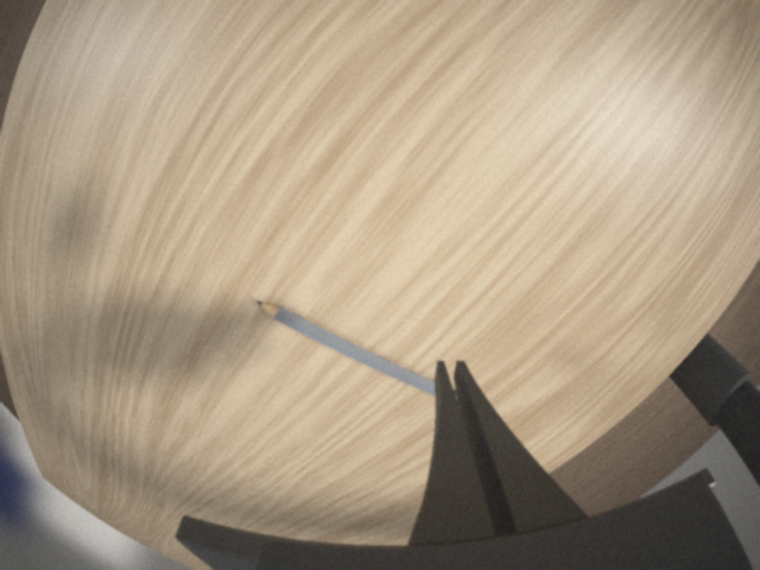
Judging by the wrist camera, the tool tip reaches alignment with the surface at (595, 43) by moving up.
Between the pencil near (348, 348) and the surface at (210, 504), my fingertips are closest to the pencil near (348, 348).
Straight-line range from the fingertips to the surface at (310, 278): 3.7 inches.
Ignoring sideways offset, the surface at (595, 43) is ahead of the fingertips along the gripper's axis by 2.9 inches.
